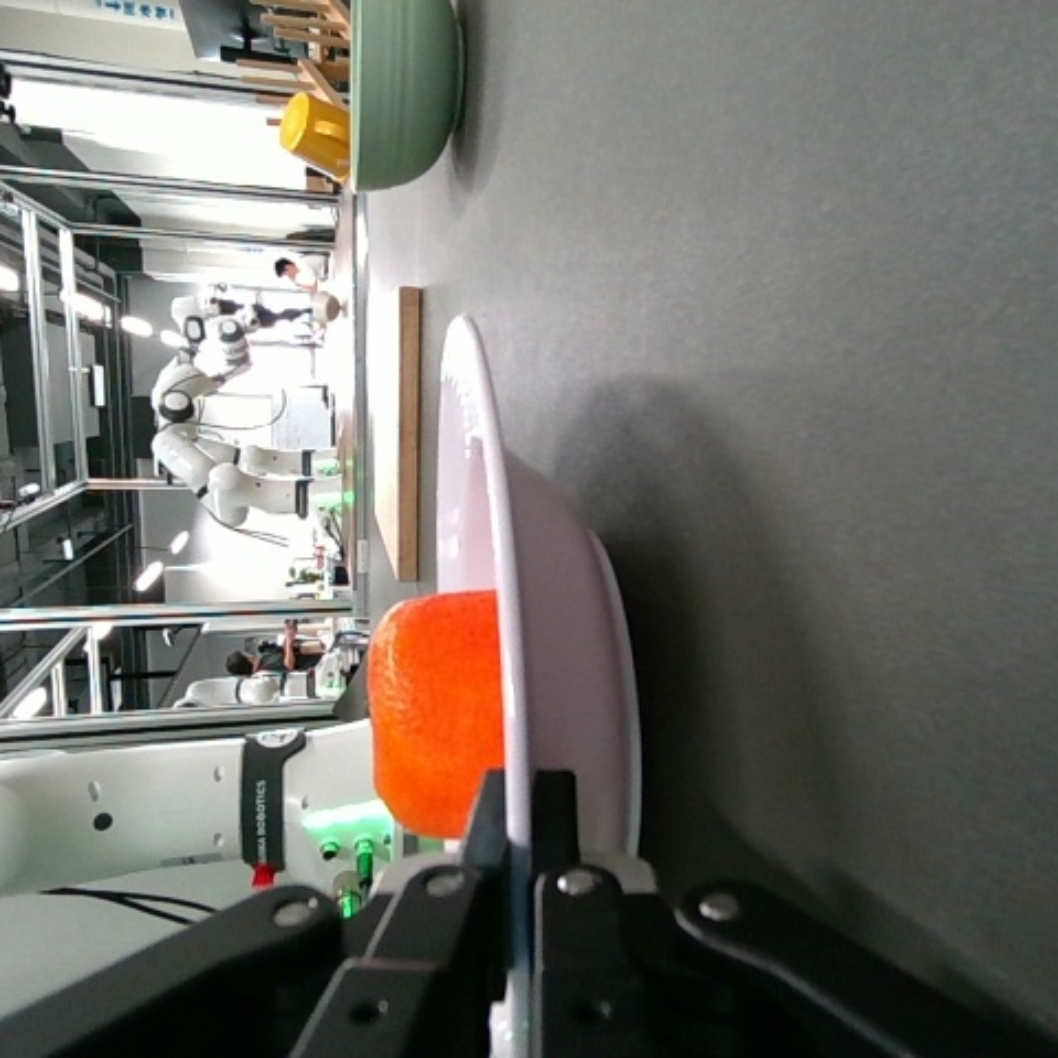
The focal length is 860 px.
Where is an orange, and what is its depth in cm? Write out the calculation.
Position in the image: (435, 710)
Edge pixels: (430, 595), (442, 839)
Size in pixels = sqrt((442 - 430)^2 + (839 - 595)^2) = 244 px
Real size ≈ 6.1 cm
Depth = focal length * real size / size in pixels = 860 * 6.1 / 244 = 21.5 cm
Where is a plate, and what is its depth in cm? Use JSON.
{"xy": [567, 640], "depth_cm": 16.6}
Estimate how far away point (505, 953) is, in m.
0.132
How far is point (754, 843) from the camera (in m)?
0.152
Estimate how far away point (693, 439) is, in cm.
17.8
